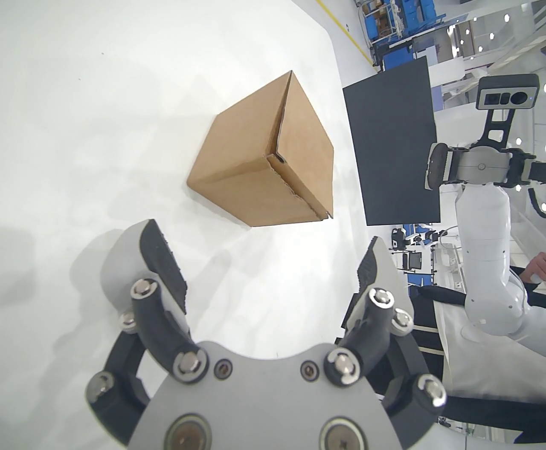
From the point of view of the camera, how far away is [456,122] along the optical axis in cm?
79.3

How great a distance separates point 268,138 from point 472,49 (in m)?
8.806

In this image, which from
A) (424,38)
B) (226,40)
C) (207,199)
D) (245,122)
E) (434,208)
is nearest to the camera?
(245,122)

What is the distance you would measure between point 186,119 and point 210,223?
8.6cm

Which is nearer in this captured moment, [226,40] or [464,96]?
[226,40]

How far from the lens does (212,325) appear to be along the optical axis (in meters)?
0.168

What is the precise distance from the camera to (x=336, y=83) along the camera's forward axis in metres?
0.468

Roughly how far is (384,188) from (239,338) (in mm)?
1115

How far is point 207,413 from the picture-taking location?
5.0cm

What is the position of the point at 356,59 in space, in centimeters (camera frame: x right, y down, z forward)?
(175.1, -327.1, 376.8)

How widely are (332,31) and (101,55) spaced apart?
3.832m

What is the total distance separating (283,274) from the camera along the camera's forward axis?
0.839ft

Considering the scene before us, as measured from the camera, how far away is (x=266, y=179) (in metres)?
0.127

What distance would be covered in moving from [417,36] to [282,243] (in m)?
8.105

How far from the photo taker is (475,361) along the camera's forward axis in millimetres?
510

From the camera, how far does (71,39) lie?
0.333 feet

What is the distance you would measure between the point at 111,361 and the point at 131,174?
10.5 cm

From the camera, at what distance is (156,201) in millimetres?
139

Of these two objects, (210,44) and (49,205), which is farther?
(210,44)

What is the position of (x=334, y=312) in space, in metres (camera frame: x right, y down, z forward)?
(0.127, 0.158, 0.379)

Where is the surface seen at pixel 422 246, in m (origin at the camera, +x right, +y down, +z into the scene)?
(4.305, 0.517, 5.477)

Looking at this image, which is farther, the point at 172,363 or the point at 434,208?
the point at 434,208

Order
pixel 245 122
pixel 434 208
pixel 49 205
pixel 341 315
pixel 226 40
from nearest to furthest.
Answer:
pixel 49 205 → pixel 245 122 → pixel 226 40 → pixel 341 315 → pixel 434 208
